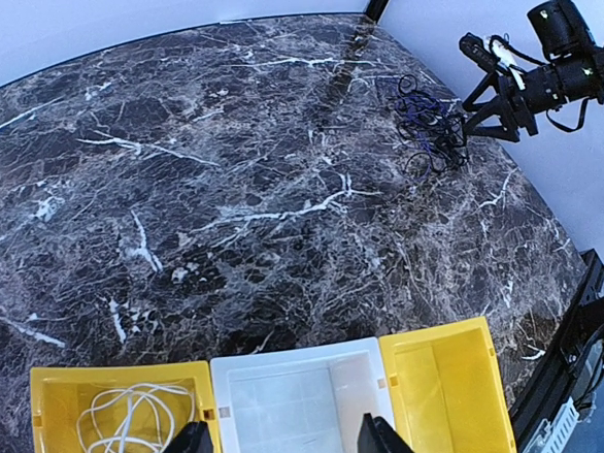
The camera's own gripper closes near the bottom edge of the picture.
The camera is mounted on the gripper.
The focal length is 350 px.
How far does the hand have to reach forward to get level with the white bin near (297, 362) in inches?
Answer: Around 4.4 in
To get my fingers lined up with the white bin near (297, 362), which way and how far do I move sideways in inches?
Answer: Right: 0.4 in
